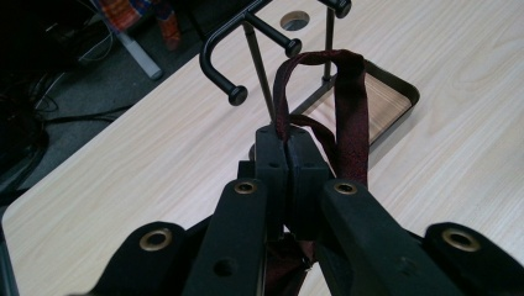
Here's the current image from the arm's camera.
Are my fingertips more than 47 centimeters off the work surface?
No.
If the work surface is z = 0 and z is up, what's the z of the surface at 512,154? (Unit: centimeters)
0.0 centimeters.
